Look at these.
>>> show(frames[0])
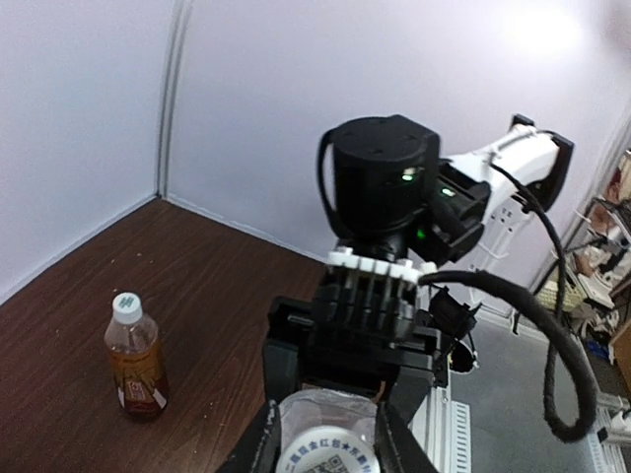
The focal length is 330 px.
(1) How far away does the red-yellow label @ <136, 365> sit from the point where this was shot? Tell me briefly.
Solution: About 0.304 meters from the camera.
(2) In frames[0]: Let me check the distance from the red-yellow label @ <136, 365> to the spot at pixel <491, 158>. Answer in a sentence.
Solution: It comes to 0.428 meters.
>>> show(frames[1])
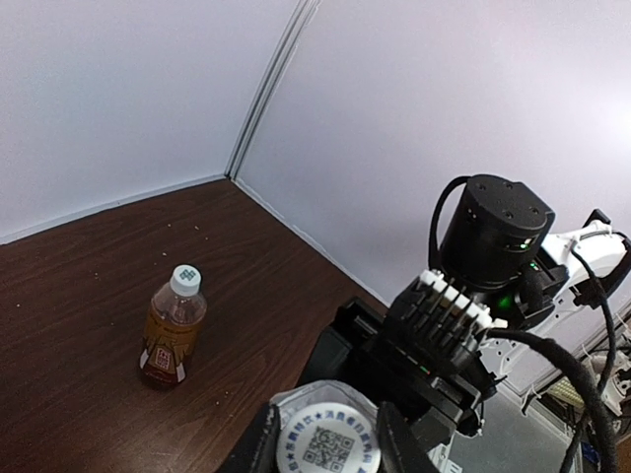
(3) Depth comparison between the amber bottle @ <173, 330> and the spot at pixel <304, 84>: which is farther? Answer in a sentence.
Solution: My answer is the spot at pixel <304, 84>.
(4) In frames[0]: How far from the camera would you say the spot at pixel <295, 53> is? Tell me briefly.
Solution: Close to 0.615 meters.
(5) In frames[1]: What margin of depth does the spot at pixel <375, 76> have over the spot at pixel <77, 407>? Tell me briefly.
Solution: Roughly 0.369 meters farther from the camera.
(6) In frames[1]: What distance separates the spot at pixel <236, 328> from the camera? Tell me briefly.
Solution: Estimated at 0.519 meters.
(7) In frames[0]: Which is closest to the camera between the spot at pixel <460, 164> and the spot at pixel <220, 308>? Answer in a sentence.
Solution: The spot at pixel <460, 164> is in front.
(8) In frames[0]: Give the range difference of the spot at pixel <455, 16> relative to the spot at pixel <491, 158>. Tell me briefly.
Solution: 0.207 meters more distance.
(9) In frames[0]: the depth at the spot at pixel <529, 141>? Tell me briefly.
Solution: About 0.320 meters from the camera.
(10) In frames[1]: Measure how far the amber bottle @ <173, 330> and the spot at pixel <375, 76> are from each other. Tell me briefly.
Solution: roughly 0.640 meters
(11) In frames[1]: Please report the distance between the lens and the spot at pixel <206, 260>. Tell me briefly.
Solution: Approximately 0.602 meters.
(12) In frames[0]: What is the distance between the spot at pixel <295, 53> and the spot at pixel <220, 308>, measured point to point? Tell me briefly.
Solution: Approximately 0.532 meters.
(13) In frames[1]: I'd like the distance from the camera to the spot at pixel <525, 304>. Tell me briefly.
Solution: Estimated at 0.217 meters.
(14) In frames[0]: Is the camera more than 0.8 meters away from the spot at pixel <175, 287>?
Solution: nope
